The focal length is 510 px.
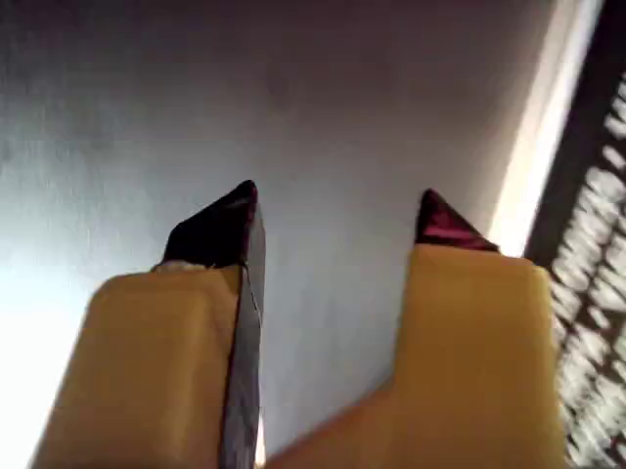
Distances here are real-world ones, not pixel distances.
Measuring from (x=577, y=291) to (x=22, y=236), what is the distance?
1.804ft

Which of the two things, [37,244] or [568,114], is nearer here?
[37,244]

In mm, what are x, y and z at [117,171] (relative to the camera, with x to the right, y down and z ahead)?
(-85, -35, 214)

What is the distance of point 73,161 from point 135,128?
0.094ft

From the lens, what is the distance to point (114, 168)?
0.697 feet

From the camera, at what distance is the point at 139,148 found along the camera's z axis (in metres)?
0.217

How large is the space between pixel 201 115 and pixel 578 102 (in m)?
0.410

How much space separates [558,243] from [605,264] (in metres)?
0.052

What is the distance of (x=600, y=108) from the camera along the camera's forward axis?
0.478m

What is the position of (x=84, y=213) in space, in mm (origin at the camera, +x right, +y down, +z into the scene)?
(-98, -17, 212)

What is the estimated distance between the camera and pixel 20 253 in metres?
0.201

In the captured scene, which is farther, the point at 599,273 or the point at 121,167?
the point at 599,273

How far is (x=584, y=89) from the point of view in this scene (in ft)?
1.575

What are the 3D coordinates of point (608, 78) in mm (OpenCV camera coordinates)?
(270, -163, 464)

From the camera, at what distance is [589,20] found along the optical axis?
45.1cm

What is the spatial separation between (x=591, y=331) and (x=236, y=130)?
1.643 feet

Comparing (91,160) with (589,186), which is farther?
(589,186)

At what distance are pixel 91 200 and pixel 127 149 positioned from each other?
27mm

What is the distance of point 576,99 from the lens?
1.599 feet

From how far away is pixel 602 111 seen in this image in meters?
0.478

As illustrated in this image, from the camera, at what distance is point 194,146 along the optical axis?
23.4 cm
